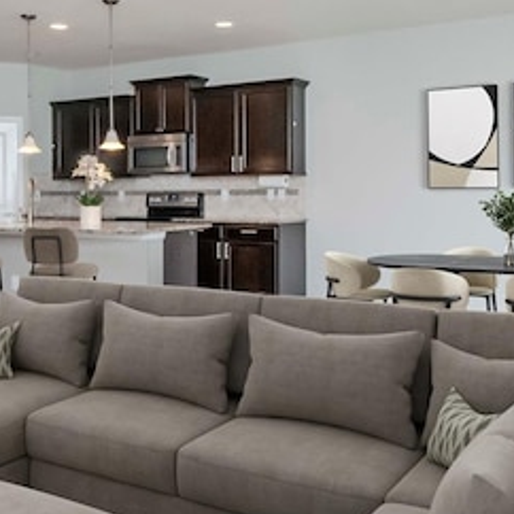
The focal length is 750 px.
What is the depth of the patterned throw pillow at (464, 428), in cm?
225.8
